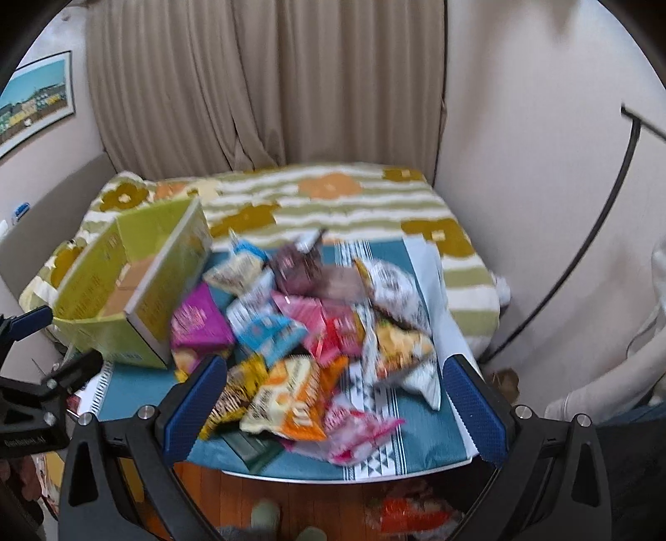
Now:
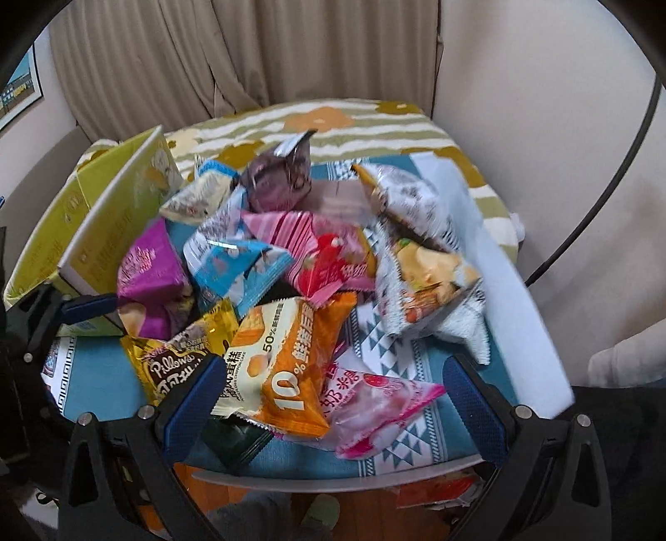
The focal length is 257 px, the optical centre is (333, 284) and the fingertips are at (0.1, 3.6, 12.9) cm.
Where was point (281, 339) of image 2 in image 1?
[299, 383]
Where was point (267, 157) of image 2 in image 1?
[291, 251]
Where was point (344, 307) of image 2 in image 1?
[340, 366]
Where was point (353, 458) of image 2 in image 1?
[340, 464]
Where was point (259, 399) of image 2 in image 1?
[282, 419]
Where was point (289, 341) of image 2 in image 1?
[304, 384]
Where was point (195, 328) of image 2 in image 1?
[239, 373]
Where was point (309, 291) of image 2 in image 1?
[317, 355]
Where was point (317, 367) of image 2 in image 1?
[321, 403]
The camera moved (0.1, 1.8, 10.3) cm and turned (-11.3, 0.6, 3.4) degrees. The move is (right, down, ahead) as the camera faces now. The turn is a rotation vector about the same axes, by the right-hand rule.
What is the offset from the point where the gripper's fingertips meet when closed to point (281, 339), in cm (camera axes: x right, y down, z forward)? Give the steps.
Same point in image 1: (299, 383)
Lens distortion: small
Without the rotation = (299, 383) rotated by (11.3, -0.6, -3.4) degrees = (302, 330)
Parallax in x = 302 − 281 = 21 px
Pixels from centre = 302 − 333 = -31 px
Depth = (focal length × move right − pixels from centre × move ahead) ÷ parallax = (257 × 0.1 − (-31) × 10.3) ÷ 21 = (25.7 − (-319.3)) ÷ 21 = 345 ÷ 21 = 16.4 cm
Right of the camera = (x − centre x) × depth ÷ focal length = (281 − 333) × 16.4 ÷ 257 = -3.3 cm
Down from the camera = (y − centre y) × depth ÷ focal length = (339 − 284) × 16.4 ÷ 257 = 3.5 cm
Offset = (right, down, depth) − fingertips = (-3.3, 3.5, 16.4) − (0.1, 3.6, 12.9) = (-3.4, -0.1, 3.5) cm
Between the fingers? no
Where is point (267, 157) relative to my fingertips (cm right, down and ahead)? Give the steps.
Same point in image 1: (291, 251)
Lens distortion: too large to triangulate
Estimated depth ≈ 23.3 cm
Right of the camera ≈ -6.8 cm
Down from the camera ≈ -13.0 cm
Offset = (right, down, depth) − fingertips = (-6.8, -13.0, 23.3) − (0.1, 3.6, 12.9) = (-6.9, -16.6, 10.4) cm
Between the fingers? no
